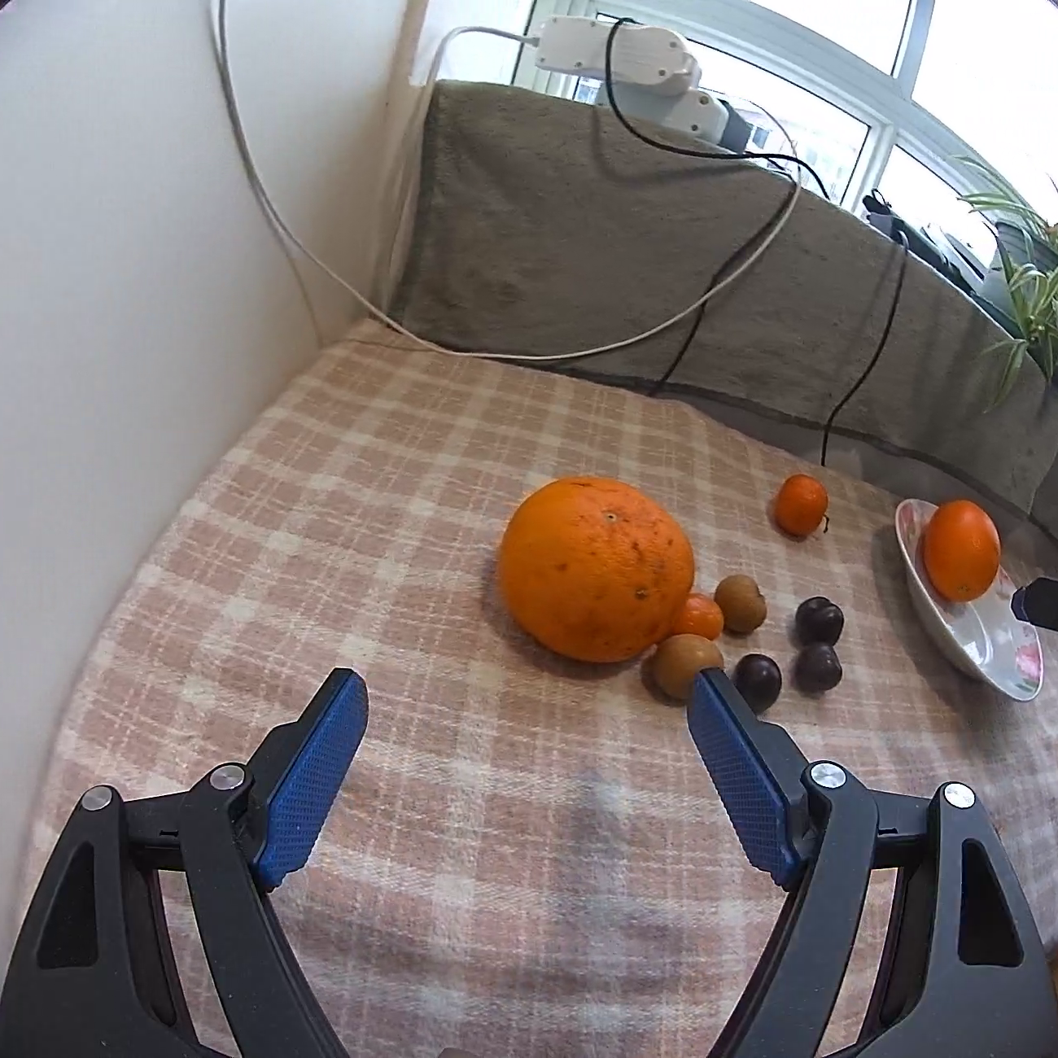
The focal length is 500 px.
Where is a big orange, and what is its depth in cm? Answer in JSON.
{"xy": [593, 563], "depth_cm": 16.3}
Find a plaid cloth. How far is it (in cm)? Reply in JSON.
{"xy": [526, 872], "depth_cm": 13.1}
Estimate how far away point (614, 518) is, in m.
0.173
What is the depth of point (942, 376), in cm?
30.1
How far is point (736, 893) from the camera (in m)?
0.133
